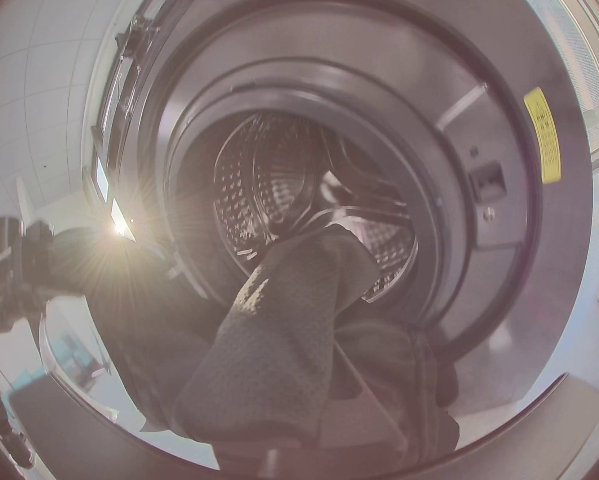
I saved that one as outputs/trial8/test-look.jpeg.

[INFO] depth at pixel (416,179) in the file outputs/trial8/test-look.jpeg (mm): 96
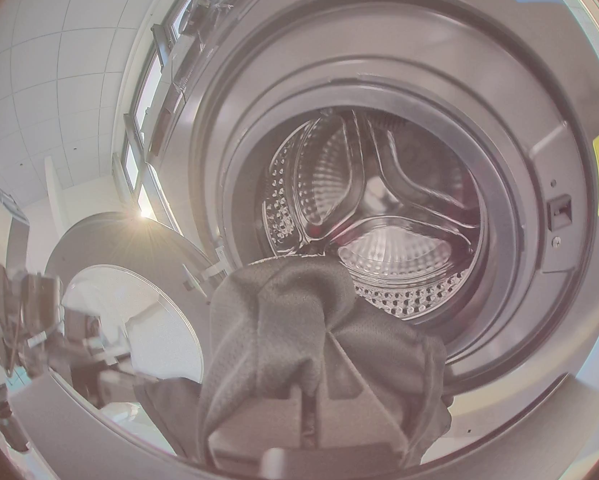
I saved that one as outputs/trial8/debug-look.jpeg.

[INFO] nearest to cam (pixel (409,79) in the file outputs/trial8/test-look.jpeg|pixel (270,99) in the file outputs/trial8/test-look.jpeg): pixel (409,79) in the file outputs/trial8/test-look.jpeg
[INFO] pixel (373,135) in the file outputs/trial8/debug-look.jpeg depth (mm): 342
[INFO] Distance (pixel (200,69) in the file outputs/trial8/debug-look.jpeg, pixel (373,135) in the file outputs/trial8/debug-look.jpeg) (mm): 334
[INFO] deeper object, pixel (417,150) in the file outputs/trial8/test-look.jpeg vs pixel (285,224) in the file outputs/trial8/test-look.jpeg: pixel (285,224) in the file outputs/trial8/test-look.jpeg
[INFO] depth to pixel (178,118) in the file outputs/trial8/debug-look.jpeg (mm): 200
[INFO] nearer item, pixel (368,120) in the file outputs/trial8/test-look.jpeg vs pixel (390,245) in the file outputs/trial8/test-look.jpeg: pixel (368,120) in the file outputs/trial8/test-look.jpeg
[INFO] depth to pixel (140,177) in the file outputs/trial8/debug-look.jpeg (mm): 2320
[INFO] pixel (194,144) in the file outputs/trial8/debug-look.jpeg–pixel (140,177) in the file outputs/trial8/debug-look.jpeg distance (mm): 3288
